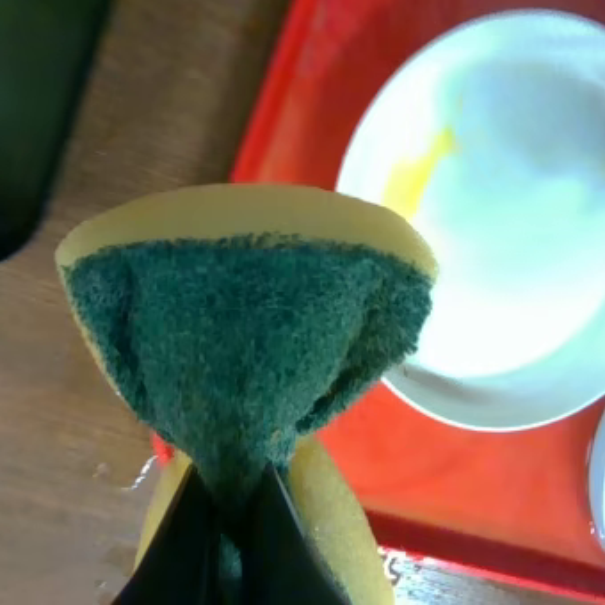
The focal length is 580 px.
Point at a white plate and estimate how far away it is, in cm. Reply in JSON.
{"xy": [522, 145], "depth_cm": 27.5}
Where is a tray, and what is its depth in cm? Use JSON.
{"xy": [474, 497], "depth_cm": 30.2}
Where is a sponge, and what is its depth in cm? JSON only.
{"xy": [248, 290], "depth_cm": 7.4}
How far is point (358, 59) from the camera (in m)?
0.257
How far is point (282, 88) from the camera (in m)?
0.252
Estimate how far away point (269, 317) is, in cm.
7.5
